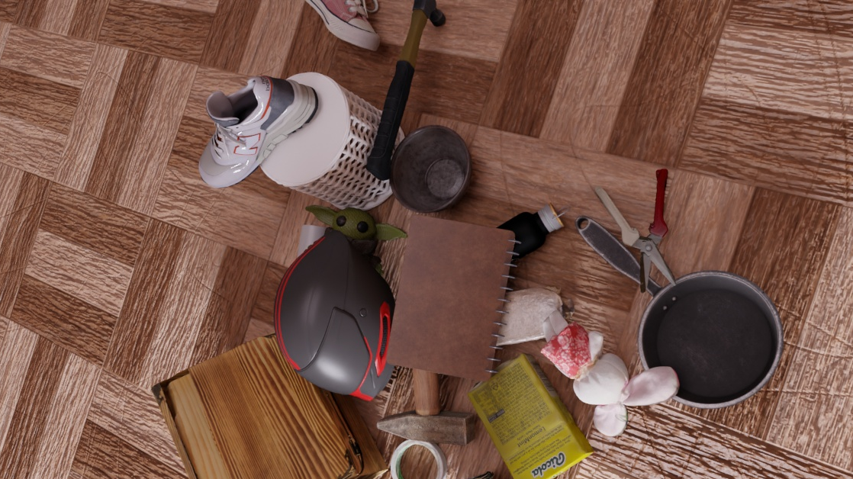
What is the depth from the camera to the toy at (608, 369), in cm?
97.9
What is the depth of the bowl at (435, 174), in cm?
115.4
